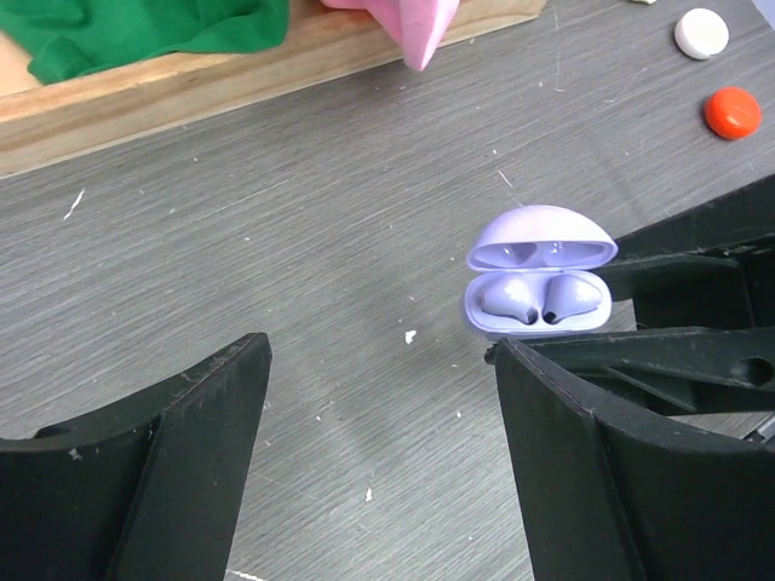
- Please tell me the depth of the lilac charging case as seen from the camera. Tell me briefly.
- Depth: 14.5 cm.
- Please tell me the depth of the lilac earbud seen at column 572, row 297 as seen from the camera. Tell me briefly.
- Depth: 14.7 cm.
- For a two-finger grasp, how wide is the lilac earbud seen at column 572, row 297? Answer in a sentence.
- That'd be about 1.6 cm.
